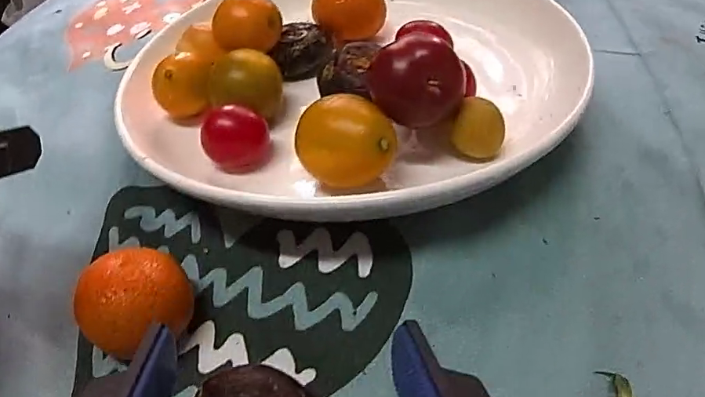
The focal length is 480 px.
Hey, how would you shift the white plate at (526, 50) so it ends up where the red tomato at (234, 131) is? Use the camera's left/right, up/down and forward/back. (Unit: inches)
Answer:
6.3 inches left, then 2.2 inches down, then 1.2 inches back
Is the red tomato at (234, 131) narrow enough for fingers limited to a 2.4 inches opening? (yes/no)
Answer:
yes
